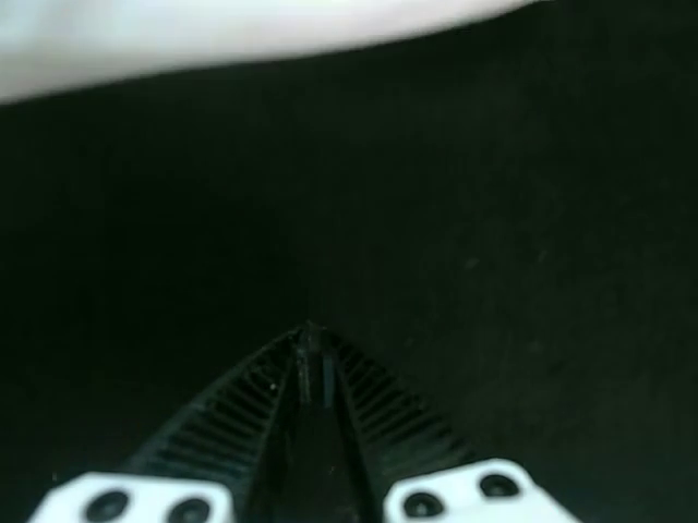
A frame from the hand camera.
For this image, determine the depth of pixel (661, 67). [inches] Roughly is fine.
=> 5 in
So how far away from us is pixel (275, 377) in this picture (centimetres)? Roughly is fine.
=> 10 cm
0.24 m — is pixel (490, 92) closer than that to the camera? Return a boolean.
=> True
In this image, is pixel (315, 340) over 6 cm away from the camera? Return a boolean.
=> True
